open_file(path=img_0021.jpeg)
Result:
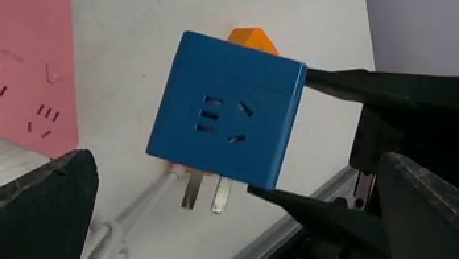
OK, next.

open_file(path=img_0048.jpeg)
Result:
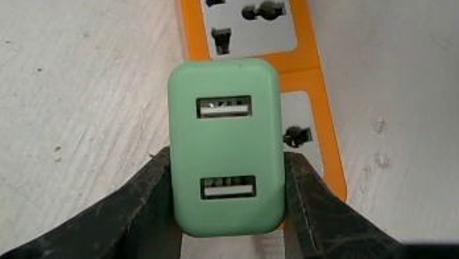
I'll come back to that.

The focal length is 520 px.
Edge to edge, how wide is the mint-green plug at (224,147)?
roughly 2.6 centimetres
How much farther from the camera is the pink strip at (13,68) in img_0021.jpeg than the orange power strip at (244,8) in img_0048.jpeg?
14.5 centimetres
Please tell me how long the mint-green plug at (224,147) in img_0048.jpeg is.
roughly 4.0 centimetres
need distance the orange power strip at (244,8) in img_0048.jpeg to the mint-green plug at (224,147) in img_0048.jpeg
roughly 9.6 centimetres
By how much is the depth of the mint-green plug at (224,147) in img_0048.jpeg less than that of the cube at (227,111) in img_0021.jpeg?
11.1 centimetres
